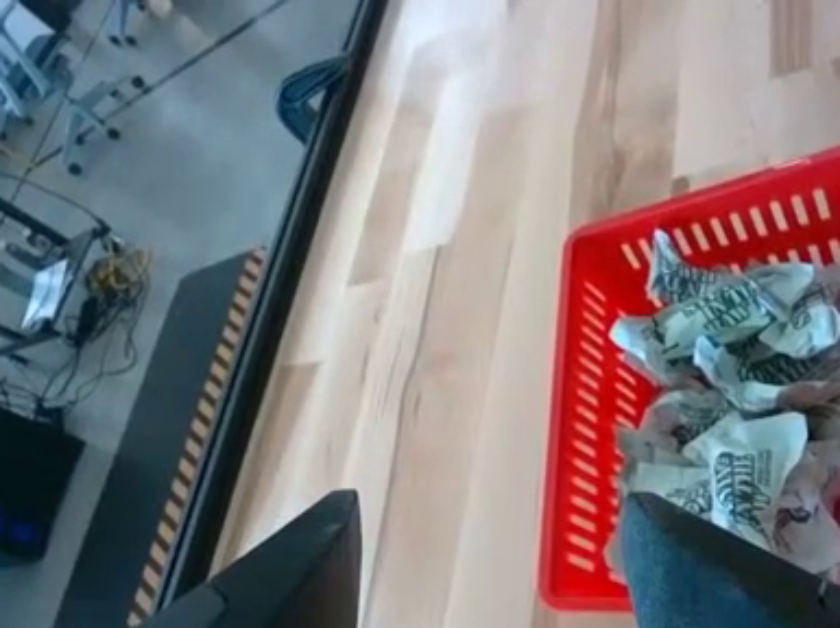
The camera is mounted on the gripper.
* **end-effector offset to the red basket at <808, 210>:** right by 0.12 meters; up by 0.03 meters; forward by 0.16 meters
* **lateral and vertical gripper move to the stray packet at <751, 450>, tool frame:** right by 0.09 meters; down by 0.03 meters
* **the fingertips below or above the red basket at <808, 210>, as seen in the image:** below
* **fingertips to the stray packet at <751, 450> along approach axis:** 0.10 meters
